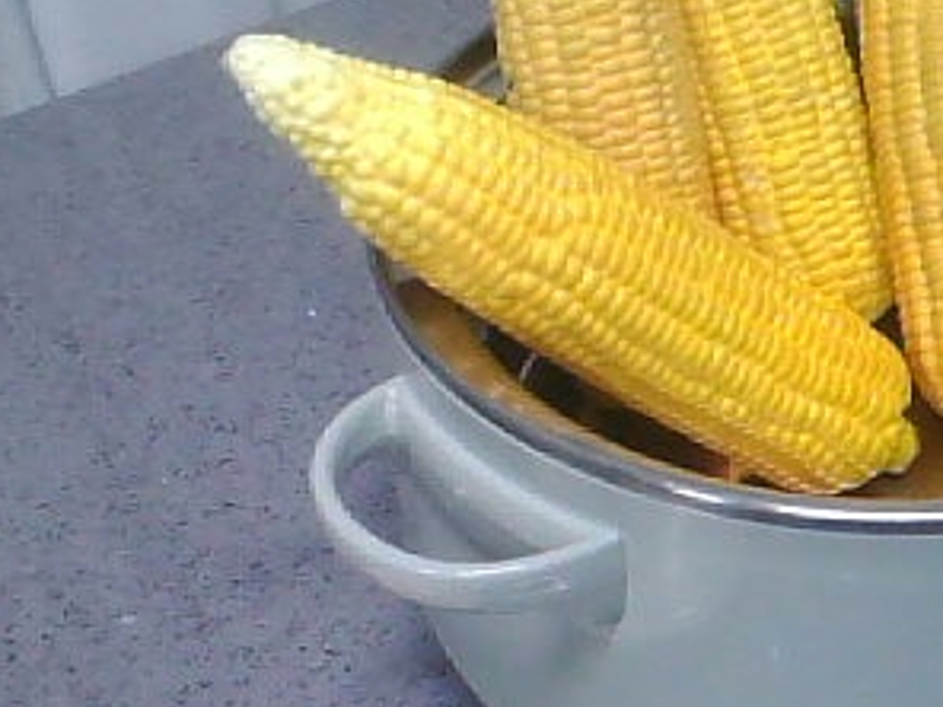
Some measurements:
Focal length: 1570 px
Please tell me how long the corn @ (619, 281) is.
[a] 185 mm
[b] 130 mm
[c] 374 mm
[d] 263 mm
[a]
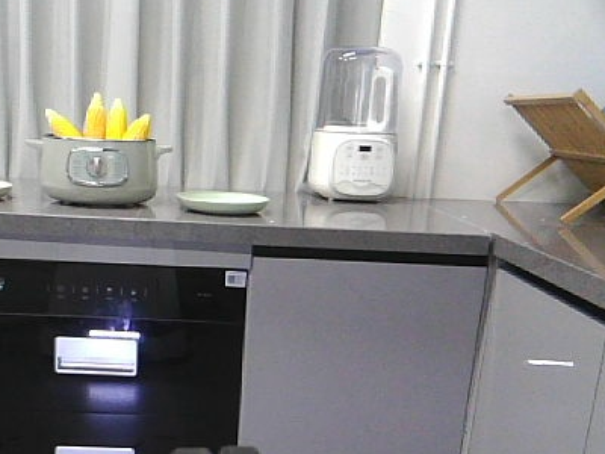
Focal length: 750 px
Please tell me how long the pot is.
[a] 239 mm
[b] 126 mm
[a]
